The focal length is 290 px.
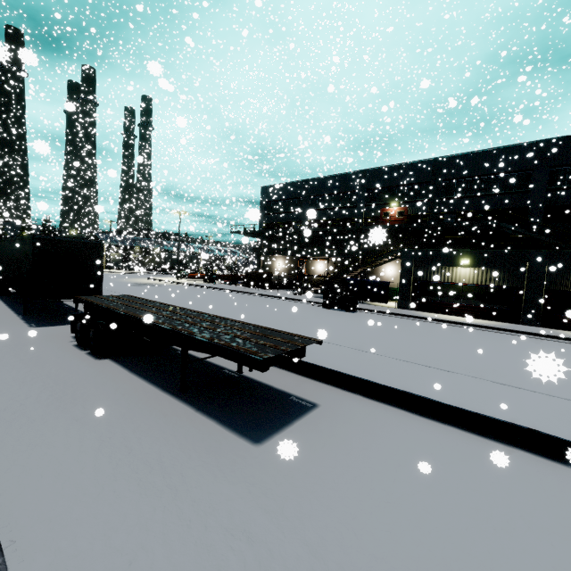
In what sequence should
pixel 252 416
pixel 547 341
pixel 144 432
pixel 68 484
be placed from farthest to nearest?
pixel 547 341
pixel 252 416
pixel 144 432
pixel 68 484

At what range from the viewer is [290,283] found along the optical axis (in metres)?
38.8

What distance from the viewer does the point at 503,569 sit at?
322cm

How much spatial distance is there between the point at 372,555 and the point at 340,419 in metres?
3.00

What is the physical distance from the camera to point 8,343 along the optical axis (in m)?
9.81

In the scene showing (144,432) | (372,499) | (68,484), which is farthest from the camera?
(144,432)

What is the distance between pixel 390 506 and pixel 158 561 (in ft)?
9.82

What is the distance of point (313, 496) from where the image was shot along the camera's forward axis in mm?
4109

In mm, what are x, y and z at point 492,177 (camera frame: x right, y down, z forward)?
(19228, -10008, 26578)

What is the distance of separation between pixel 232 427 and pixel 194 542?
264 centimetres

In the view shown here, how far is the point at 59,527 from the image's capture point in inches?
120

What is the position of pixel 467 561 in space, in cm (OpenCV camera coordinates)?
(211, 319, 330)

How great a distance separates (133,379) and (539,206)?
105 ft

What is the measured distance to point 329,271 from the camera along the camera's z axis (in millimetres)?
35312

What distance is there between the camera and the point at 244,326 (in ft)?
25.6

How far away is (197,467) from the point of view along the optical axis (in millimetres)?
4363

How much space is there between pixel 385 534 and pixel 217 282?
140 ft

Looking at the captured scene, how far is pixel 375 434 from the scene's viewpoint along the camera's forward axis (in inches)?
227

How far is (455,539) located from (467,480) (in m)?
1.34

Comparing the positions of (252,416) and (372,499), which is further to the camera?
(252,416)

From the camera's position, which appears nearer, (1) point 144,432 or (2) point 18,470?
(2) point 18,470

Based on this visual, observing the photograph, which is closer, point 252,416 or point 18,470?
point 18,470

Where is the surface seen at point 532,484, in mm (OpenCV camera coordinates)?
(4000, 3219, 4629)
